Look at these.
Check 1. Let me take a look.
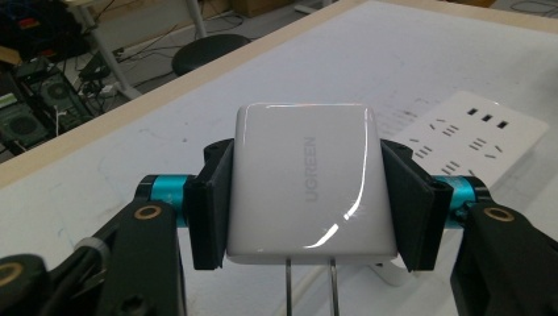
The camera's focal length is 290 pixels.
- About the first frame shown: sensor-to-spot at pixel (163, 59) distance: 204.4 cm
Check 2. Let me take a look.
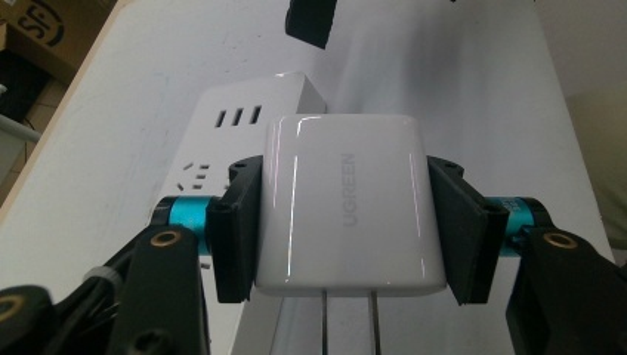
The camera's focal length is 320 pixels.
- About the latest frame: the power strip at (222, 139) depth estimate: 19.4 cm
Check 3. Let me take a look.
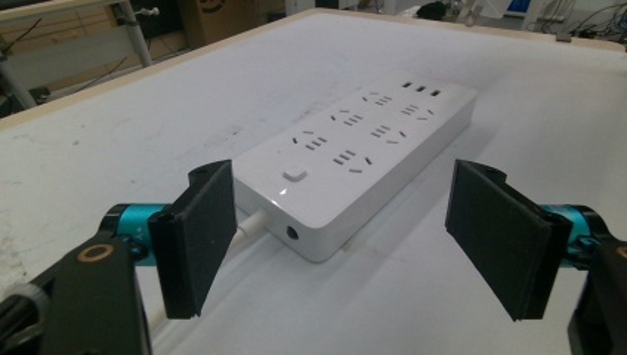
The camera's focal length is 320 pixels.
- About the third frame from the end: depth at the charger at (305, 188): 7.5 cm
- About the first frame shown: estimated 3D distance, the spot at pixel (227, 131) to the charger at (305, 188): 28.4 cm
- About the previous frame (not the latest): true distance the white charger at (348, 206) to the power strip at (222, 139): 13.9 cm
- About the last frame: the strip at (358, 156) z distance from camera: 21.3 cm
